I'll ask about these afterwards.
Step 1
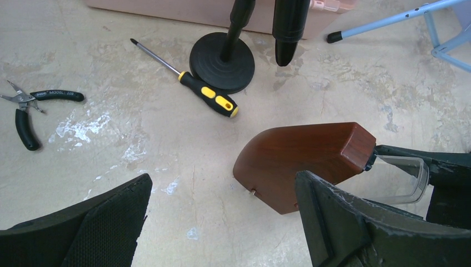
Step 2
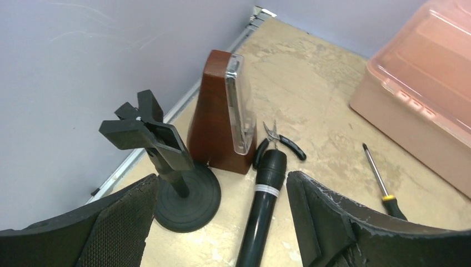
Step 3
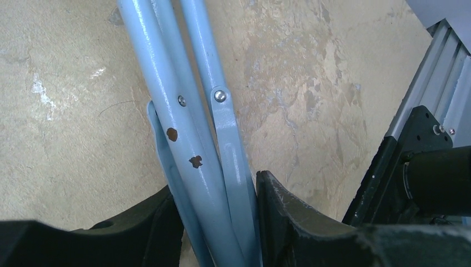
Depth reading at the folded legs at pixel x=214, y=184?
10.3 cm.
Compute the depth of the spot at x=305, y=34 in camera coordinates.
24.9 cm.
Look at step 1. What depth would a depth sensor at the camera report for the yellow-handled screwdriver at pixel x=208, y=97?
35.7 cm.
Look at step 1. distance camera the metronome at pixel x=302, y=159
22.7 cm.
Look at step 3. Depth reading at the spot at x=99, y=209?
14.2 cm.
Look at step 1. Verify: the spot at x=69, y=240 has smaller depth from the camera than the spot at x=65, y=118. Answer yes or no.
Yes.
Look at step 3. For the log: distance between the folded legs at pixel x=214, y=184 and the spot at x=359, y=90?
22.9 cm.
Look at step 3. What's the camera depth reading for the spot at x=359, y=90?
26.6 cm.
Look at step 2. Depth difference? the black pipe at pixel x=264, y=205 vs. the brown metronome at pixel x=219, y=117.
5.9 cm.
